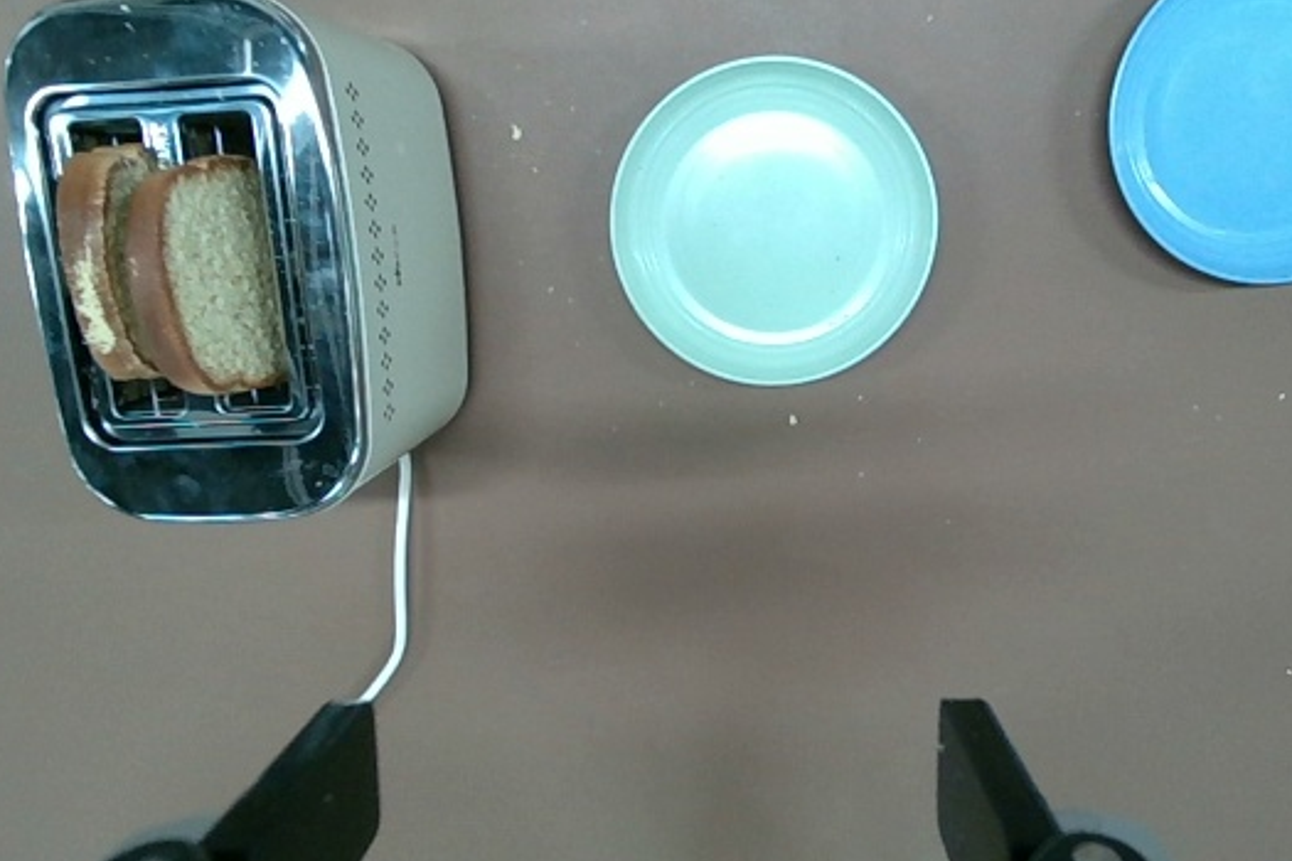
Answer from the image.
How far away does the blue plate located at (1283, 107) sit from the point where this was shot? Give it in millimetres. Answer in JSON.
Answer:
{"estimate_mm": 563}
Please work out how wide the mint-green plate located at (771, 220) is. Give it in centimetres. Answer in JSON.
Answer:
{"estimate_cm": 20.0}
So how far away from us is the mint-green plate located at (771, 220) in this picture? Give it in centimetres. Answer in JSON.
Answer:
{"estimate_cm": 59.4}
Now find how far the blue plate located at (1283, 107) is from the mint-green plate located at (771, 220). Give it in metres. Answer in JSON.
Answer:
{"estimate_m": 0.312}
